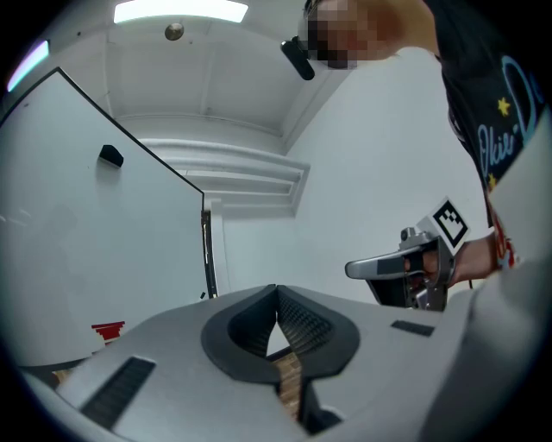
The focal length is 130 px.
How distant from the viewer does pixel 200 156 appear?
1059mm

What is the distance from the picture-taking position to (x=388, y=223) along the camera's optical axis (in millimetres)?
712

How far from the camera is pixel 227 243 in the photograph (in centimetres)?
126.2

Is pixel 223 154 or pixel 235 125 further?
pixel 235 125

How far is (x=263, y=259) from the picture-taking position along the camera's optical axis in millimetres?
1377

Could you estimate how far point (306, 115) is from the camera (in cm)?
142.7

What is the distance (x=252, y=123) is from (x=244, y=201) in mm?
1494

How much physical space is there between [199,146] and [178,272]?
93.8cm

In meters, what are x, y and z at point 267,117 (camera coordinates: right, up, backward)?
(-0.128, 1.748, -1.871)

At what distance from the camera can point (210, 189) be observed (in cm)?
137.1

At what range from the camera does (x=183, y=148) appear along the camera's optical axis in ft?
2.73

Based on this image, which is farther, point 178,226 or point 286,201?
point 286,201

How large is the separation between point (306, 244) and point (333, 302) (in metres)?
1.49

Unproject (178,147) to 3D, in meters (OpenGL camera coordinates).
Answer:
(-0.771, 0.583, -0.809)

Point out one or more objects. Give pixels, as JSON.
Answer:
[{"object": "red eraser", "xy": [109, 331]}]

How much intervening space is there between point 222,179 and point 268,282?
124.5 cm

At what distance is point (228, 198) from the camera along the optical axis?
1.43m

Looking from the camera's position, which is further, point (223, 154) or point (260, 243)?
point (260, 243)
